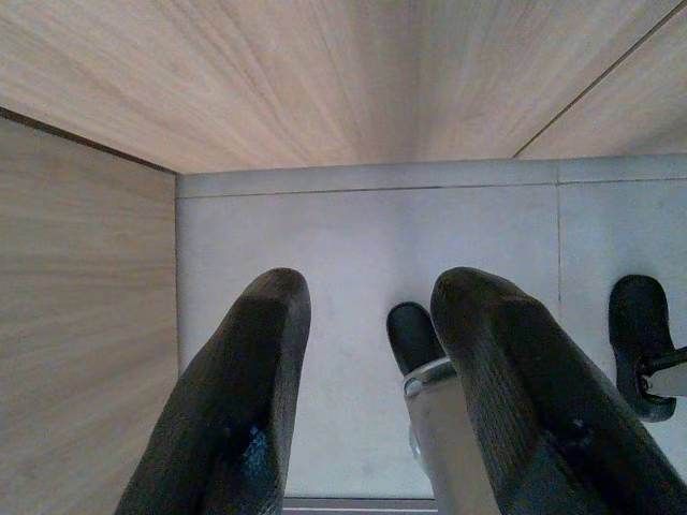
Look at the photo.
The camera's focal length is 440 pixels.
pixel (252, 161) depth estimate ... 60 cm.
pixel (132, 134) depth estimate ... 45 cm.
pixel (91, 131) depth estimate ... 43 cm.
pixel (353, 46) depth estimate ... 27 cm.
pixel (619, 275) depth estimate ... 62 cm.
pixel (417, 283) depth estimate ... 66 cm.
